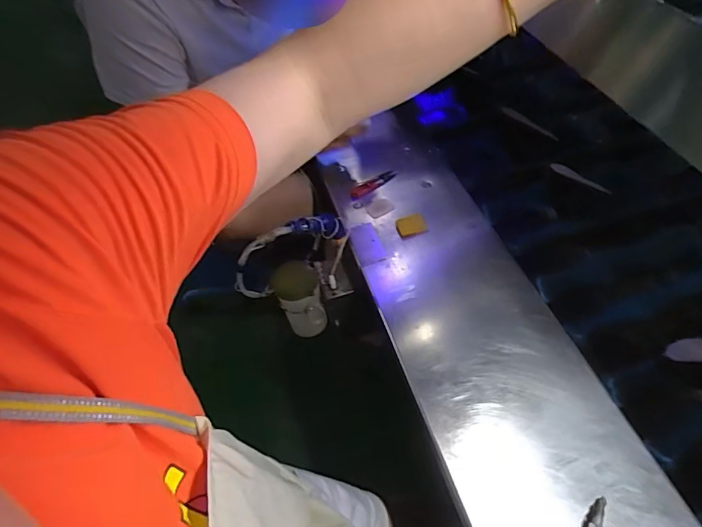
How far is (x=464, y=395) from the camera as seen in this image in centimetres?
57.8

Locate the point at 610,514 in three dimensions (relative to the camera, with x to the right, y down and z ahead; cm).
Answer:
(29.2, 28.1, 47.0)

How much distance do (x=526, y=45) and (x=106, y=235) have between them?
109.2cm

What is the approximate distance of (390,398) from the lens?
42.63 inches

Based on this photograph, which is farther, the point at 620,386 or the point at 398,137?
the point at 398,137

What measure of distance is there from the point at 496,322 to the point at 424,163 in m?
0.391

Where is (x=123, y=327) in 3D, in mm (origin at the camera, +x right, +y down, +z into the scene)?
(-98, 28, 211)

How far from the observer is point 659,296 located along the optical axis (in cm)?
69.4

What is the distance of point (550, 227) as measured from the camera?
814 millimetres

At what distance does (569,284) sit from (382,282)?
1.062 ft

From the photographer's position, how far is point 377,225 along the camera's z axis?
2.593ft

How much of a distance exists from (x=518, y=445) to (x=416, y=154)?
23.13 inches

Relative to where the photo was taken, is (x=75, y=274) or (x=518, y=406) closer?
(x=75, y=274)

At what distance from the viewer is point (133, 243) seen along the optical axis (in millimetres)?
215

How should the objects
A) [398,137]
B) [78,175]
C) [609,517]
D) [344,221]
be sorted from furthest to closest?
[398,137] → [344,221] → [609,517] → [78,175]

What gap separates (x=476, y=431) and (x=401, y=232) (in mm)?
349

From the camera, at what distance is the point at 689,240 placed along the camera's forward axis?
74.8 cm

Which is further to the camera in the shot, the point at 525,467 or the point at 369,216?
the point at 369,216

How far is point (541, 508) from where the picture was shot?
1.592 ft

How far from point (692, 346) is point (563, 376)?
0.658 ft

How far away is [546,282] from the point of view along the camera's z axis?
0.725 meters

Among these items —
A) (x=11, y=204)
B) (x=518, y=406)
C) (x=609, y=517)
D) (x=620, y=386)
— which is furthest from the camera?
(x=620, y=386)

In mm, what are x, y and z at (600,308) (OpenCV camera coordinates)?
(417, 74, 695)
